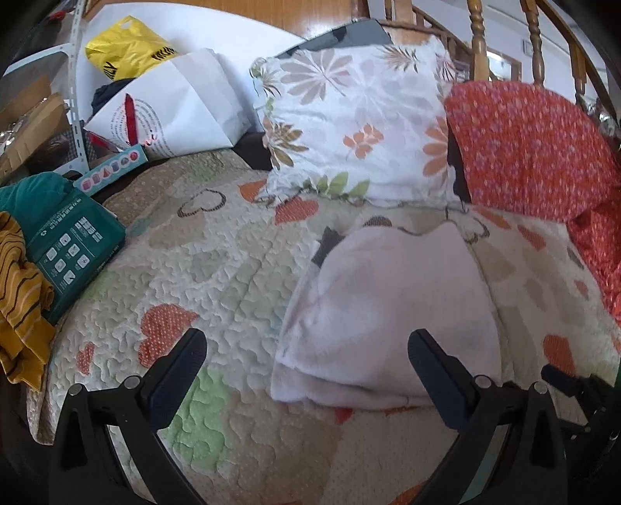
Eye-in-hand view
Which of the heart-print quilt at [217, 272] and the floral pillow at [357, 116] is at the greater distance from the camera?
floral pillow
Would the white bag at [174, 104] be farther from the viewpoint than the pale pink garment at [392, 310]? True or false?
True.
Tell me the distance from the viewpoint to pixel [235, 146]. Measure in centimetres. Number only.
61.2
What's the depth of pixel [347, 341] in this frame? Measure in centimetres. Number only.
19.7
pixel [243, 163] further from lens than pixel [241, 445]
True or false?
True.
